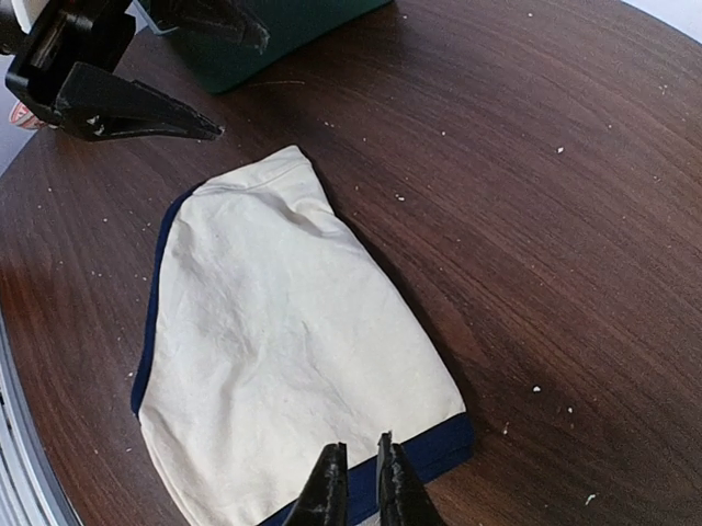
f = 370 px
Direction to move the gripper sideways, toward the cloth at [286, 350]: left.
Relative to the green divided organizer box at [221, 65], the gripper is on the right.
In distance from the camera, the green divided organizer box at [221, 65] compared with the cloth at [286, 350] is farther.
